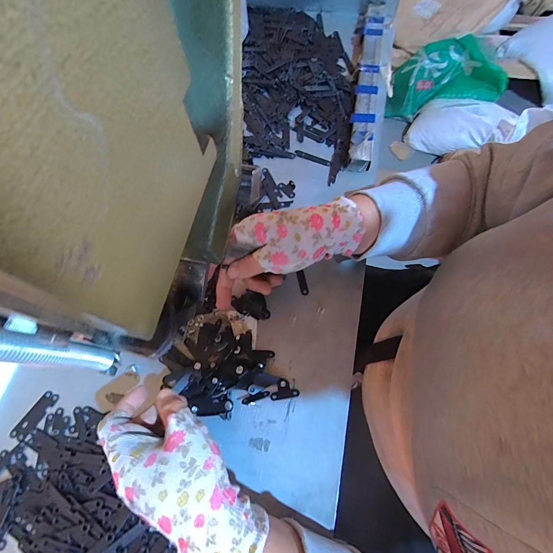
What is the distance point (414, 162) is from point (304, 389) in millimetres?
1448

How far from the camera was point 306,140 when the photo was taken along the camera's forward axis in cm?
45.1

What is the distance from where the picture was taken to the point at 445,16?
156.0 cm

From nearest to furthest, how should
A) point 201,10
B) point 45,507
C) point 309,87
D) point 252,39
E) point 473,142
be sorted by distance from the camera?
point 201,10, point 45,507, point 309,87, point 252,39, point 473,142

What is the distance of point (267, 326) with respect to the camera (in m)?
0.356

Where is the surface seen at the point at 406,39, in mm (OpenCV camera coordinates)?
(634, -1155, 1548)

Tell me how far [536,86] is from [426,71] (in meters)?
0.508

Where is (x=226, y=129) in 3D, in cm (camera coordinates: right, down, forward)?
(-2.5, -7.4, 16.0)

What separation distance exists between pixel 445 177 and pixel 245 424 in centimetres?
32.6

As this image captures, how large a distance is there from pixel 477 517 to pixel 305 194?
0.353 metres

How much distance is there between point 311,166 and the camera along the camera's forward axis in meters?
0.432

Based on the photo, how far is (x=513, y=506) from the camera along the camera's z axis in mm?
197

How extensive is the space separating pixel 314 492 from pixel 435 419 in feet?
0.427

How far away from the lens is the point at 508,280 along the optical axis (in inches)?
9.84

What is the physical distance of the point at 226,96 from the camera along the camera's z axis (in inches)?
5.99

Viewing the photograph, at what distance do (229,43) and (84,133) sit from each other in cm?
10.1

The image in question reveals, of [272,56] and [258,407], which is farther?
[272,56]

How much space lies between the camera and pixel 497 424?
232 mm

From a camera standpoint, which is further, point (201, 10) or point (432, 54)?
point (432, 54)

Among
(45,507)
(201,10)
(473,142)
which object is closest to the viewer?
(201,10)

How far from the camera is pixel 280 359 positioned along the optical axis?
0.342 meters

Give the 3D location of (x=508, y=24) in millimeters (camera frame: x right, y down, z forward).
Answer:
(1155, -1253, 1578)
